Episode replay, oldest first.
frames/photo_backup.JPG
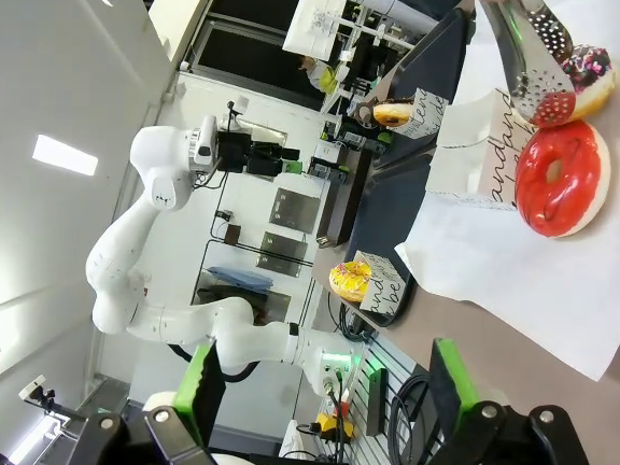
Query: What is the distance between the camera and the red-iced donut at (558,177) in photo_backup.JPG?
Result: Estimated at 231 mm.
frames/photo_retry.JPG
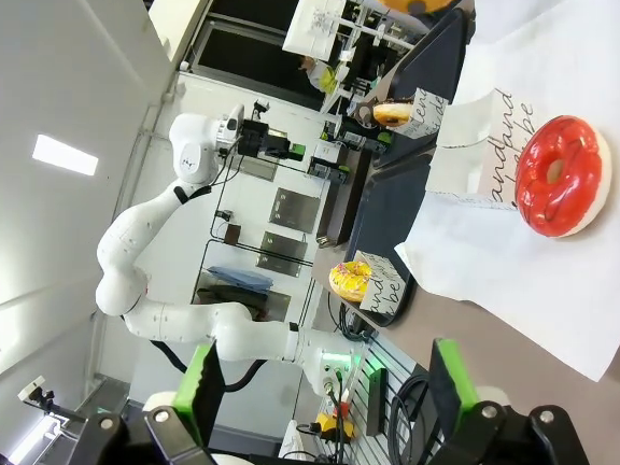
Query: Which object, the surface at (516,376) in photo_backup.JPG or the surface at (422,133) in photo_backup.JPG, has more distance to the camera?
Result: It would be the surface at (422,133) in photo_backup.JPG.
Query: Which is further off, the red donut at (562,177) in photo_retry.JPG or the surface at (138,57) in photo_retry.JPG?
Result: That's the surface at (138,57) in photo_retry.JPG.
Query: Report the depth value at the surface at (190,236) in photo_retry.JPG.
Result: It's roughly 4531 mm from the lens.
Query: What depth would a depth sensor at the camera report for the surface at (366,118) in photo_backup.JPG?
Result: The surface at (366,118) in photo_backup.JPG sits about 747 mm away.
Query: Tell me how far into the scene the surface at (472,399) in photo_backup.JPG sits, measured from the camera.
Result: It's about 93 mm away.
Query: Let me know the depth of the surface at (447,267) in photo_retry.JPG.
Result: Close to 386 mm.
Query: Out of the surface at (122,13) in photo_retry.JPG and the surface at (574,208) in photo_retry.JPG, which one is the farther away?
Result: I think the surface at (122,13) in photo_retry.JPG.
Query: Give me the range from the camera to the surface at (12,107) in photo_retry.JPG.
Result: Around 1992 mm.
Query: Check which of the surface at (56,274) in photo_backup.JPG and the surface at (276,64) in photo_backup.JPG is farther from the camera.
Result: My answer is the surface at (276,64) in photo_backup.JPG.
